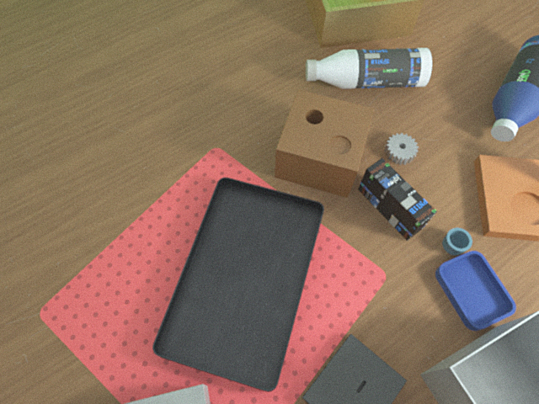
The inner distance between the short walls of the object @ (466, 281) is 3.0 inches.
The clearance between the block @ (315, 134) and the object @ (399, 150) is 1.3 inches.
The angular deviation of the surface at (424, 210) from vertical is 90 degrees.
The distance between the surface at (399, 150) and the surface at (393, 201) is 4.1 inches.
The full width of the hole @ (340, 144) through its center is 1.1 inches.
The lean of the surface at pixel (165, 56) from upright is 90 degrees.
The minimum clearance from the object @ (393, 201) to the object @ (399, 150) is 1.6 inches.
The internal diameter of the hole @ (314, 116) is 0.9 inches.
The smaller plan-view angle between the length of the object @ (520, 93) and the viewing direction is 32 degrees.
